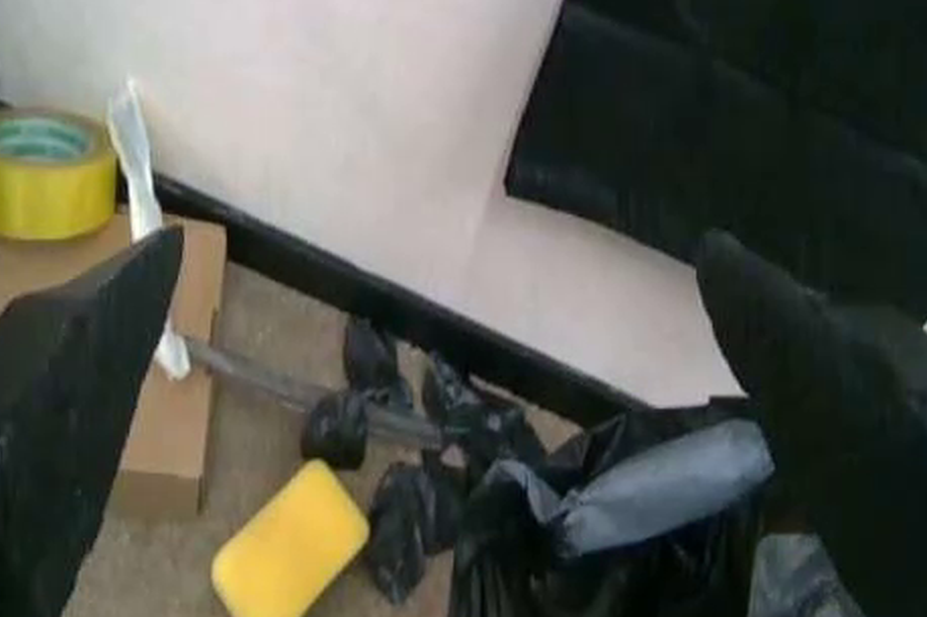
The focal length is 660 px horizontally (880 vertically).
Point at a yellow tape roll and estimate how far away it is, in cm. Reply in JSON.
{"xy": [35, 166], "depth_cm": 51.1}
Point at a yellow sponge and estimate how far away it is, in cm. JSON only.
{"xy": [274, 569], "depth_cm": 49.7}
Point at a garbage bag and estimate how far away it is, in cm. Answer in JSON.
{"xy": [790, 53], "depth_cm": 40.0}
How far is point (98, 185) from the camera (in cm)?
54.7
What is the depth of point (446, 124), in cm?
52.6
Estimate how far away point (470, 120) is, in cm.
51.9
